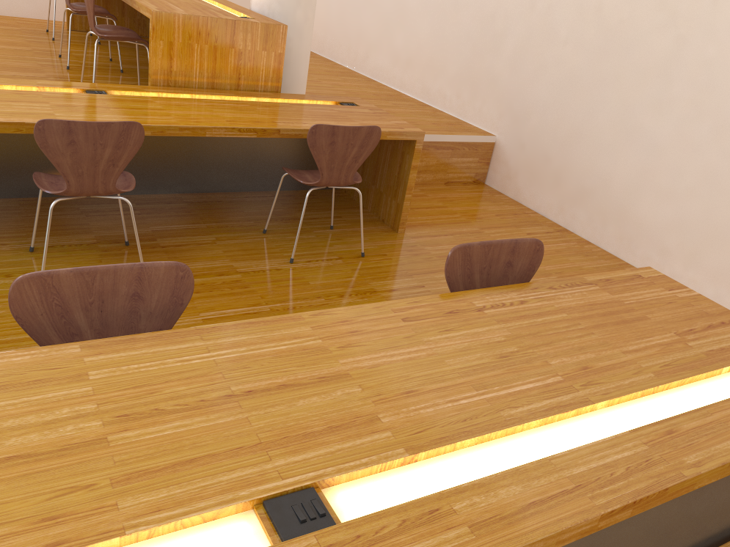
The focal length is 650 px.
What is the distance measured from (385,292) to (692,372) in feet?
5.36

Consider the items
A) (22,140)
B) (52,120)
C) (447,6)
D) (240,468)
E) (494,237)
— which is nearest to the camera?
(240,468)

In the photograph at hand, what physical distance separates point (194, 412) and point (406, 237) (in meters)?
2.65

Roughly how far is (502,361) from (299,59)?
330 cm

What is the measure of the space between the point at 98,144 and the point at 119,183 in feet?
1.02

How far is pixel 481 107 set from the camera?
16.3 ft

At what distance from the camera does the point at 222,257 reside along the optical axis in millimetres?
3134

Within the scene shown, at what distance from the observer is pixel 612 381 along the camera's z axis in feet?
5.02

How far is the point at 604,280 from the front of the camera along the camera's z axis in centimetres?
207

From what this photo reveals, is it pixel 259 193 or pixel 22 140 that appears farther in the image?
pixel 259 193

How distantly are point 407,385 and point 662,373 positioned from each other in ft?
2.23

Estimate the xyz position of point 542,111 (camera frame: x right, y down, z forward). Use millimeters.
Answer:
(1215, -1112, 4455)

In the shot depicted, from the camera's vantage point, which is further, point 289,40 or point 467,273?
point 289,40

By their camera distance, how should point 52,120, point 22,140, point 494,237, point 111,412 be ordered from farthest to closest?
point 494,237 → point 22,140 → point 52,120 → point 111,412

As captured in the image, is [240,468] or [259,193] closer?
[240,468]

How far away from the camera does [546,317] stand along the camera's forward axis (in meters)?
1.77

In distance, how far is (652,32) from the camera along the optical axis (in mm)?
3703

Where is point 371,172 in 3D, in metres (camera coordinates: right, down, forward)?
(0.04, -0.62, 3.98)

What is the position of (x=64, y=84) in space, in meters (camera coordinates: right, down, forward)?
(-1.48, -0.93, 3.19)

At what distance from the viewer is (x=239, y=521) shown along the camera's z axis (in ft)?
3.33

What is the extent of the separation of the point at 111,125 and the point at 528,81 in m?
3.07

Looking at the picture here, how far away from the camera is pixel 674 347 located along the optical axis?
1.74 m

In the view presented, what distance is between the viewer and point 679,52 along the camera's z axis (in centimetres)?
358
